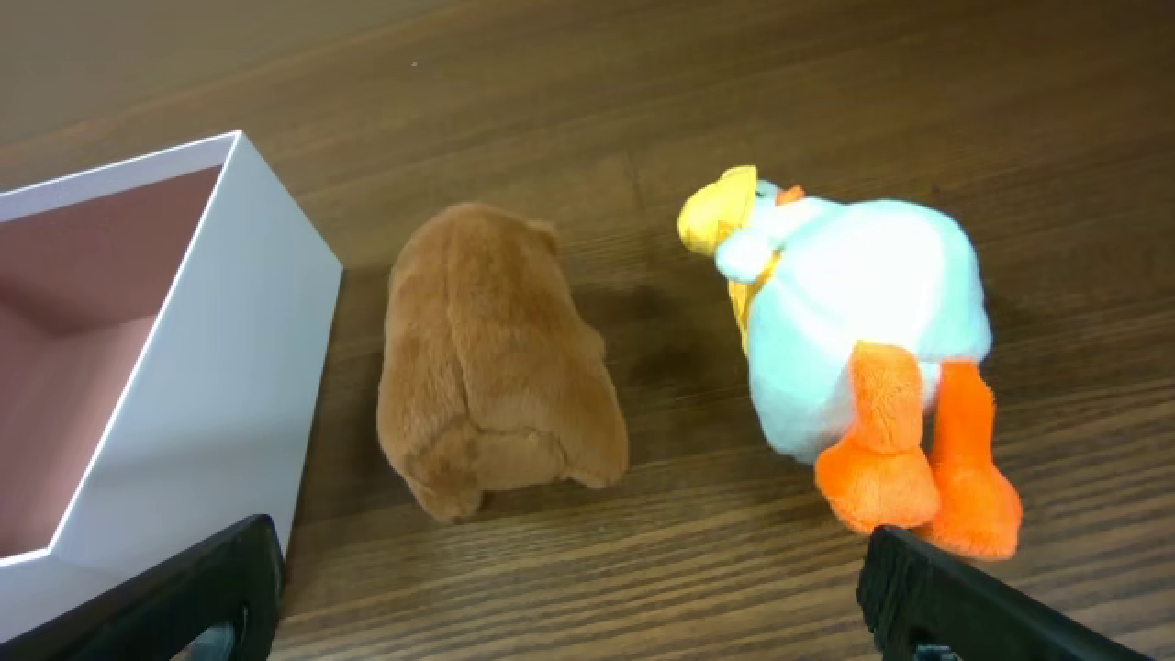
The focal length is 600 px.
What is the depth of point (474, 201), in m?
0.348
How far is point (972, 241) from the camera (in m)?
0.259
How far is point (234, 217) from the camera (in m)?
0.242
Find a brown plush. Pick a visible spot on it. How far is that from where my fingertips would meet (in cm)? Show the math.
Where the fingertips would meet: pixel (580, 547), depth: about 9.5 cm
Brown plush: pixel (500, 412), depth: about 17.7 cm
Forward = object depth - fingertip depth = 17.7 - 9.5 = 8.2 cm
Right of the fingertips: about -2.4 cm
Down from the fingertips: about -1.0 cm
Straight-line distance = sqrt(forward^2 + right^2 + down^2) = sqrt(8.2^2 + (-2.4)^2 + (-1.0)^2) = 8.6 cm
